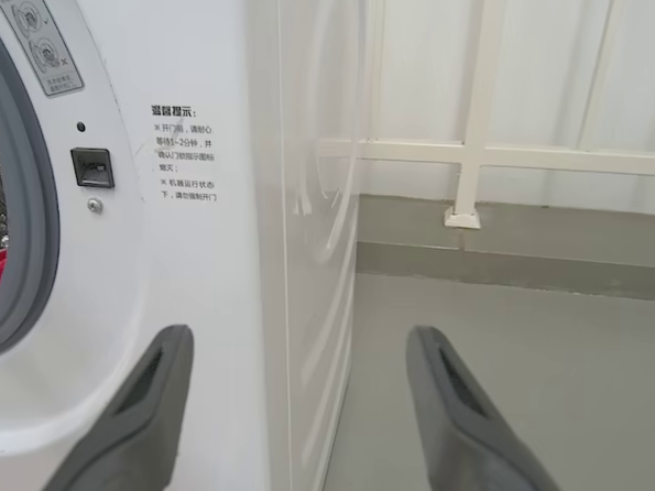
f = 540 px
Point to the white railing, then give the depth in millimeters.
<624, 155>, 1029 millimetres
